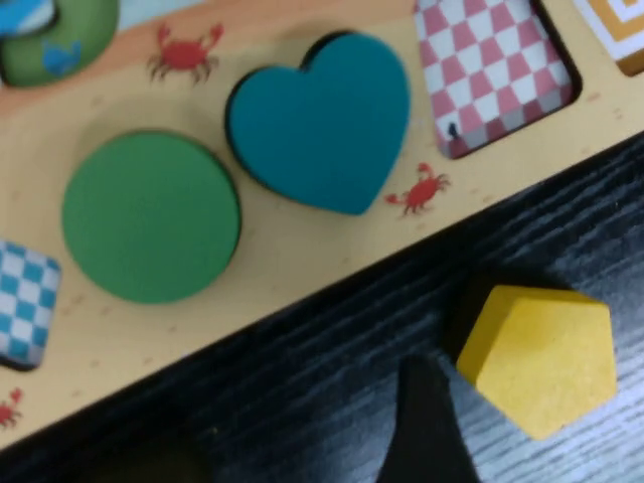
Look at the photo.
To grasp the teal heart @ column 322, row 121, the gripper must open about 4 cm.
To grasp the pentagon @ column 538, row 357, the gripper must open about 4 cm.
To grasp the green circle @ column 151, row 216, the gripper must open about 3 cm.
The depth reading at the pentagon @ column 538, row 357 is 14 cm.
